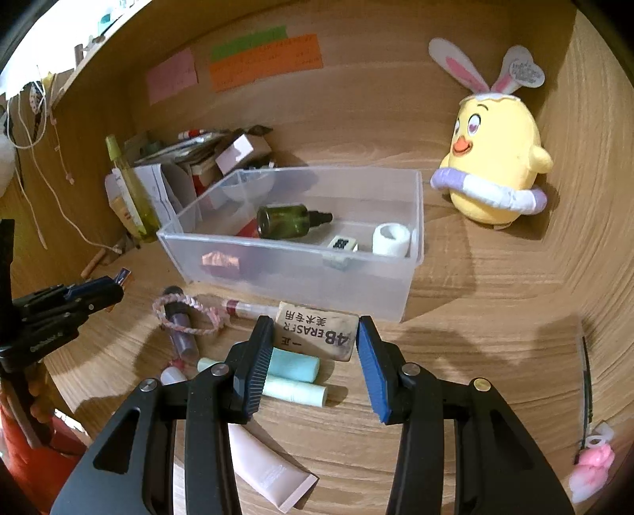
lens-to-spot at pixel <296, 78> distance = 12 inches
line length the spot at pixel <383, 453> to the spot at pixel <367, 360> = 4 inches
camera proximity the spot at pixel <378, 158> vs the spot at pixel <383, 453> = the spot at pixel <383, 453>
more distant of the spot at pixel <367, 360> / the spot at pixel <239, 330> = the spot at pixel <239, 330>
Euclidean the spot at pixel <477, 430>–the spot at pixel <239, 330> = 8 inches
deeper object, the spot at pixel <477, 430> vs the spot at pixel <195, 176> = the spot at pixel <195, 176>
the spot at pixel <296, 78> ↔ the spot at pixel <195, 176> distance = 9 inches
